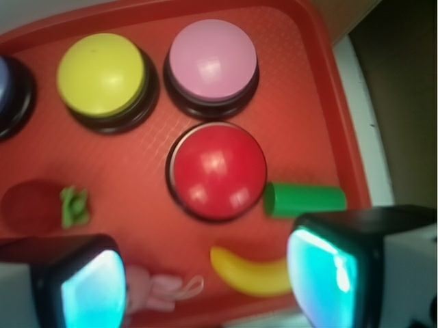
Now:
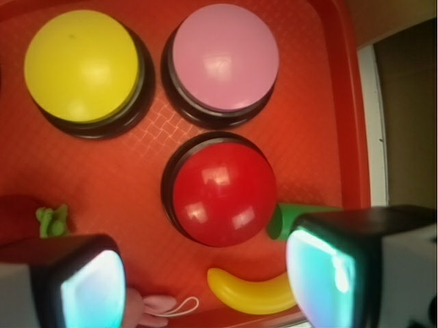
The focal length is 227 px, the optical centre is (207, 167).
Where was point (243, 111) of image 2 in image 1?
[232, 100]
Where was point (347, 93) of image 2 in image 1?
[327, 82]
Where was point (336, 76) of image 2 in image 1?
[316, 70]
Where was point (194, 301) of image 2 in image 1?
[199, 281]
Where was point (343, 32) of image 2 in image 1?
[317, 32]
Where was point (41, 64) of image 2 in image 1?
[70, 73]
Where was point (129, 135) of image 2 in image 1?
[139, 130]
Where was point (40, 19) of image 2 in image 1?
[69, 45]
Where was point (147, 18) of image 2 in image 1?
[152, 38]
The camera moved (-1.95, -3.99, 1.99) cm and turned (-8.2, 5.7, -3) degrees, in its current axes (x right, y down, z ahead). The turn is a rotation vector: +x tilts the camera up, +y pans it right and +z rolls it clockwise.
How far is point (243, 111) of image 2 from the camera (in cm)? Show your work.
Match in image 1: (232, 100)
Lens distortion: small
With the camera's turn undone = (232, 100) rotated by (8.2, -5.7, 3) degrees = (215, 64)
Shift in y = 64 - 111 = -47 px
Pixels from centre = 64 - 167 = -103 px
Depth = (focal length * move down - pixels from centre * move ahead) / shift = (227 * (-3.99) - (-103) * 1.99) / (-47) = (-905.73 - (-204.97)) / (-47) = -700.76 / (-47) = 14.9 cm
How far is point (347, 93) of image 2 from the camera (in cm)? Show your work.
Match in image 1: (327, 82)
Lens distortion: too large to triangulate
Estimated depth: about 17.7 cm
